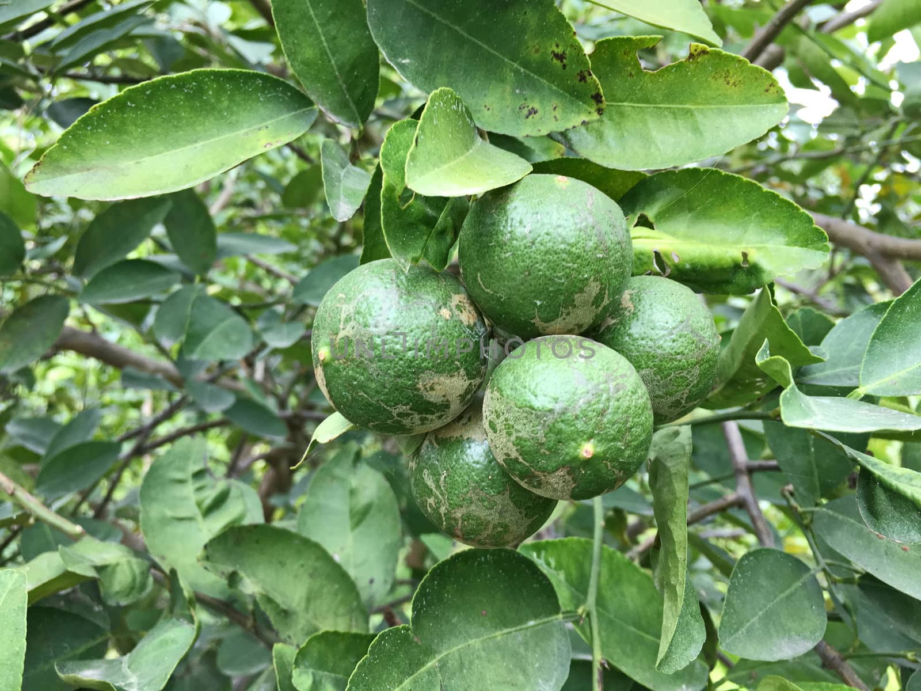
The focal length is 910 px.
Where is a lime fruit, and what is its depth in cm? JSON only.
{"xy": [399, 348], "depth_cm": 23.9}
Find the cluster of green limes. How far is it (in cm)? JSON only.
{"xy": [544, 371], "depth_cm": 23.3}
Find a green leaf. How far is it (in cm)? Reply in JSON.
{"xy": [172, 136], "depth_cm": 25.3}
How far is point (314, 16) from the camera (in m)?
0.261
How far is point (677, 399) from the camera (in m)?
0.257
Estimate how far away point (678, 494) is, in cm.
24.6
